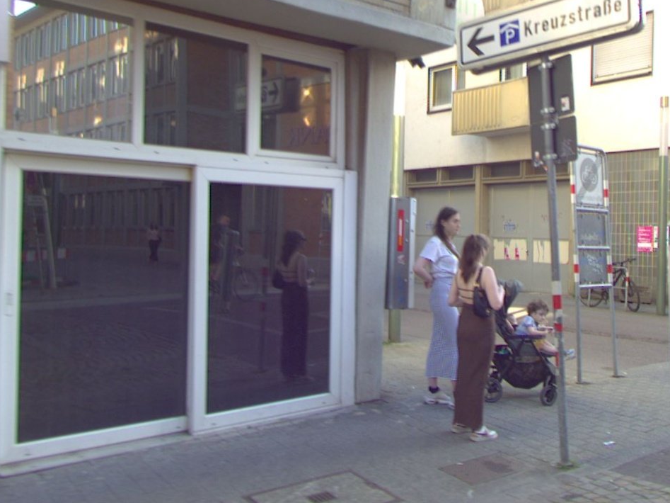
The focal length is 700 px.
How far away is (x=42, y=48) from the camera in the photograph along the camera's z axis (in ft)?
15.1

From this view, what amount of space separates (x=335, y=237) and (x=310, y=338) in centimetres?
148

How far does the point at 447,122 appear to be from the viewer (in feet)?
73.2

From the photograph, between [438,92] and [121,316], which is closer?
[121,316]

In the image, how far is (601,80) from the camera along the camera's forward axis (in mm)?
17569

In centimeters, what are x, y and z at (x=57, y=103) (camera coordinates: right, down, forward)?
(-182, -94, 469)

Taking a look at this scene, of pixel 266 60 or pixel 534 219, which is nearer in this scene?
pixel 266 60

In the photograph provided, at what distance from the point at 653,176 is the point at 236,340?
11.7m

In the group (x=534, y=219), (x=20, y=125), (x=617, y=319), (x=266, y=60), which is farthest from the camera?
(x=534, y=219)

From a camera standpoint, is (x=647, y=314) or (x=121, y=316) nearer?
(x=121, y=316)

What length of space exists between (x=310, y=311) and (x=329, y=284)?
114cm

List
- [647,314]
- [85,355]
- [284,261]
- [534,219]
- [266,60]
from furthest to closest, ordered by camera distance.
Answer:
[534,219], [647,314], [85,355], [284,261], [266,60]

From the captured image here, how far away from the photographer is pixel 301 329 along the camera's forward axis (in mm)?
7293

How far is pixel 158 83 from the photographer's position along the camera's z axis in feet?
17.1

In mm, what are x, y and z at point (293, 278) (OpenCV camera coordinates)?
(-349, 218, 6120)

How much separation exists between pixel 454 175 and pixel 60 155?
62.1 feet

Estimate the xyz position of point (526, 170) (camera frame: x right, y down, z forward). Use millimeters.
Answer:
(5508, -2241, 19798)

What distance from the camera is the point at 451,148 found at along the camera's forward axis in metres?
22.2

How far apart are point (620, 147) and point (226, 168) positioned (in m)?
14.4

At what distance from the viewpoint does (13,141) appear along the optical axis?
4.51m

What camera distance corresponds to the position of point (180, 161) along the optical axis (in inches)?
208

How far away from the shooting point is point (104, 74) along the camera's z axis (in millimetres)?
4900

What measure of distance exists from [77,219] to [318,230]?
2.21 m
